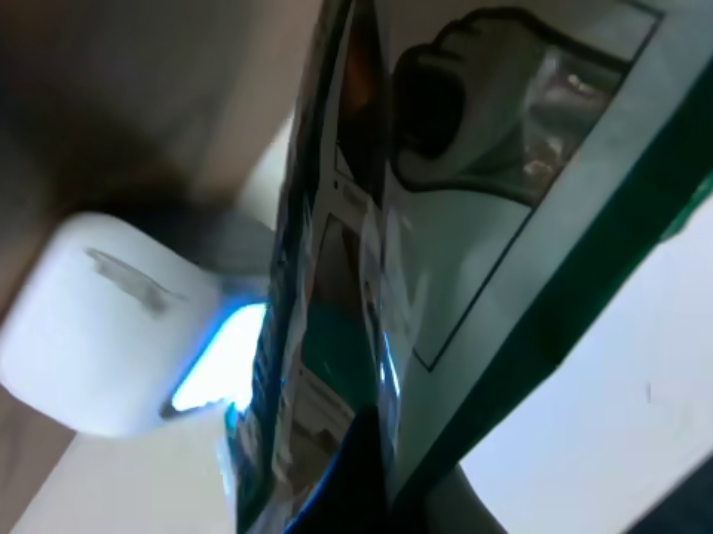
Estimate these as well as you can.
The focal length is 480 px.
1. Which lies at the greater depth: point (670, 298) or point (305, 215)?
That's point (670, 298).
2. Along the viewing direction, how far away is point (452, 396) in cm?
Maybe 6.6cm.
3. Would point (207, 368) be more than 30cm from the camera in this shot? (yes/no)
No
